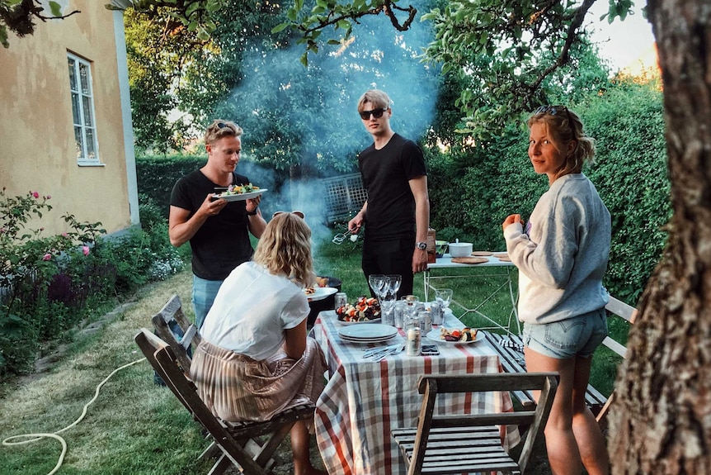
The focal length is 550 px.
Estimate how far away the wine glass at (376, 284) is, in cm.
340.6
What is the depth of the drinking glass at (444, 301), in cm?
334.2
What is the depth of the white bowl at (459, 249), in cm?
489.5
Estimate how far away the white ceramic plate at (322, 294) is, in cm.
386.3
